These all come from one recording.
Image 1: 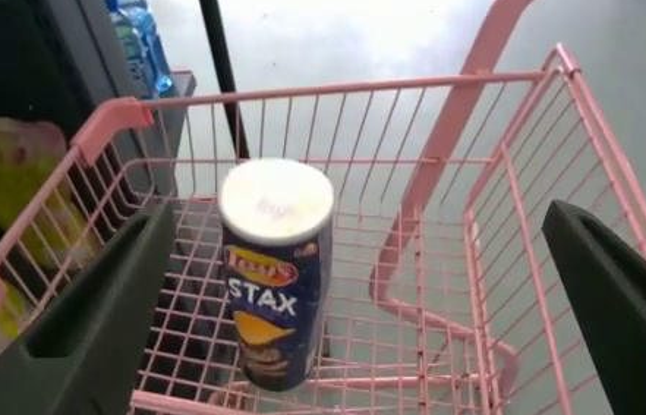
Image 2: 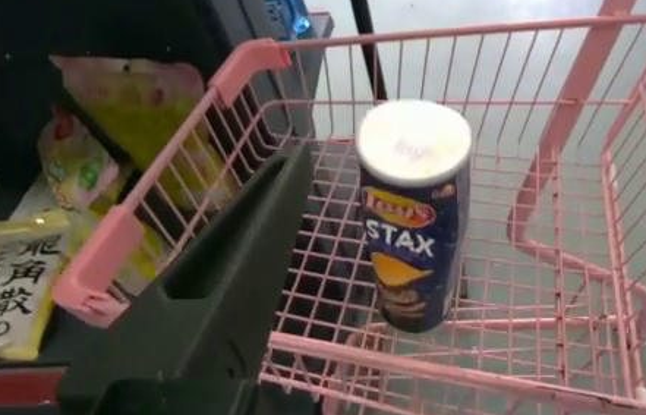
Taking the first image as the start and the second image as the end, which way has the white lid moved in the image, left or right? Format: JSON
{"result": "right"}

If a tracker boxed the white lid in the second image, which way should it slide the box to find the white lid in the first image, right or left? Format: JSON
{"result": "left"}

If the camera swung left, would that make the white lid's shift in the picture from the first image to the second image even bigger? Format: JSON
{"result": "yes"}

